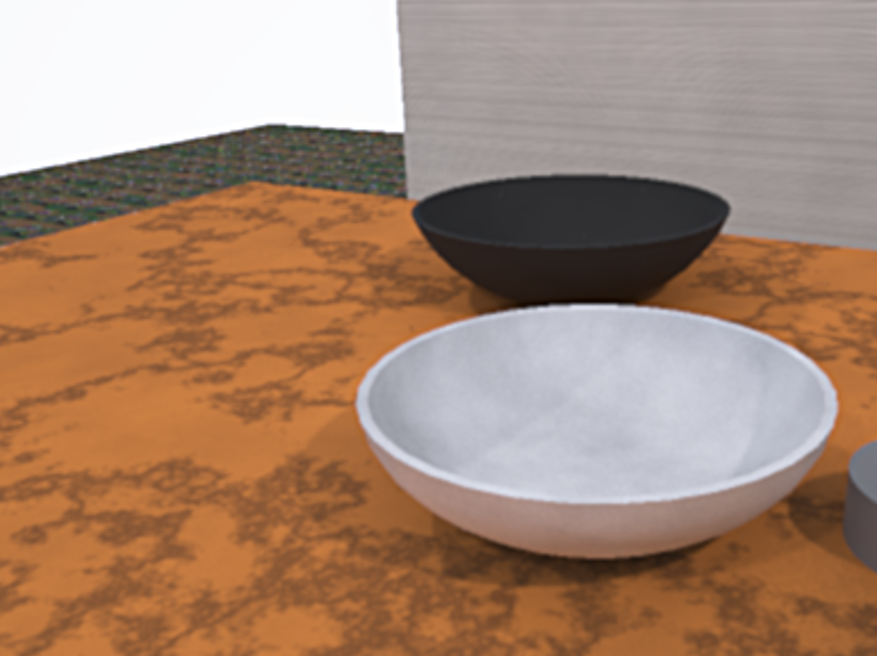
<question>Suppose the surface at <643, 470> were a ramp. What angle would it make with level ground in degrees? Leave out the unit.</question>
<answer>0</answer>
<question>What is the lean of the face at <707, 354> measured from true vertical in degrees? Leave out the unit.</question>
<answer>27</answer>
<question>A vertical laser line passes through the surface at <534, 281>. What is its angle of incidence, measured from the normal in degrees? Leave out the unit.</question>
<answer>50</answer>
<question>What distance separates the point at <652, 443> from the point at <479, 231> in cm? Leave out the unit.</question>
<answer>22</answer>
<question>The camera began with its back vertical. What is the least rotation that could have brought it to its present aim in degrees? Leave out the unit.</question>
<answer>20</answer>
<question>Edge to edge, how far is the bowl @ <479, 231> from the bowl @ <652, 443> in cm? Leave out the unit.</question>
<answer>5</answer>
